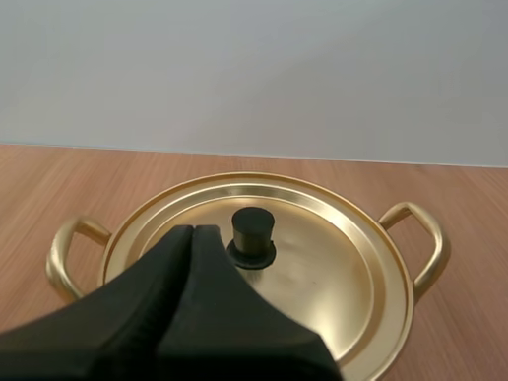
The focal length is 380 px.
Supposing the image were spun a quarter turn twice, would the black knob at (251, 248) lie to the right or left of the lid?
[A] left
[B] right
B
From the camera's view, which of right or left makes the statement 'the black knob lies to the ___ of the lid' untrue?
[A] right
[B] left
A
